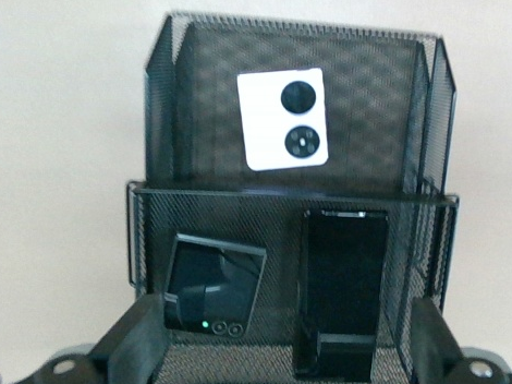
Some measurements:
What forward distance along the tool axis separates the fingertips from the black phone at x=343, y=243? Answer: about 19.2cm
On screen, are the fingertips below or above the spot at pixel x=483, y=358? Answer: above
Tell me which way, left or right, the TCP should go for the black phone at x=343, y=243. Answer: right
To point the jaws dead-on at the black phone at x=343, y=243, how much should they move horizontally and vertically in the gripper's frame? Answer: 3.4cm to the right, 4.1cm down
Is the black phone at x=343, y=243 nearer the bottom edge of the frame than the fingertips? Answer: no
